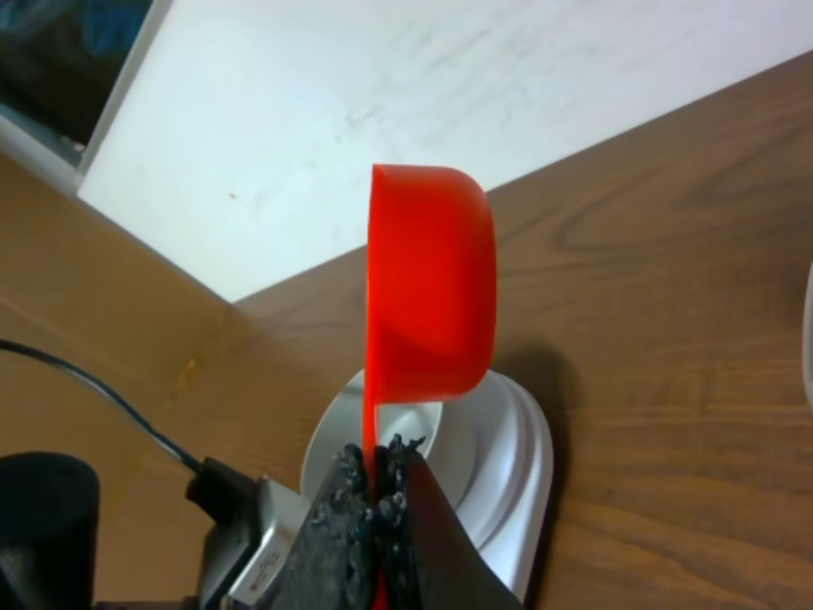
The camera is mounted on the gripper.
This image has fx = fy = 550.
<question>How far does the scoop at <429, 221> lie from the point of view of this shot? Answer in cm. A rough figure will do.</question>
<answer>10 cm.</answer>
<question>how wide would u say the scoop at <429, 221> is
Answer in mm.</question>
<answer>23 mm.</answer>
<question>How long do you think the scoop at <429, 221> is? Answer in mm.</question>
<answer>43 mm.</answer>
